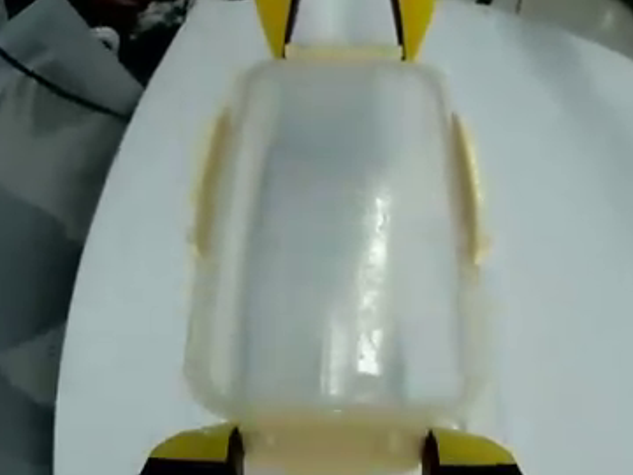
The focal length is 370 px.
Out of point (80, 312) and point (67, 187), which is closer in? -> point (80, 312)
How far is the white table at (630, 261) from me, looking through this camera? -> 282 mm
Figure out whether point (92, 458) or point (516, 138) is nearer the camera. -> point (92, 458)
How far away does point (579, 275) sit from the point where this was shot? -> 274 mm
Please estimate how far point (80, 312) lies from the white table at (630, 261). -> 514 mm
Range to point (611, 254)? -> 285 mm
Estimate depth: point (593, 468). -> 195 mm
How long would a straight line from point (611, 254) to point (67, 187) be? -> 533 mm
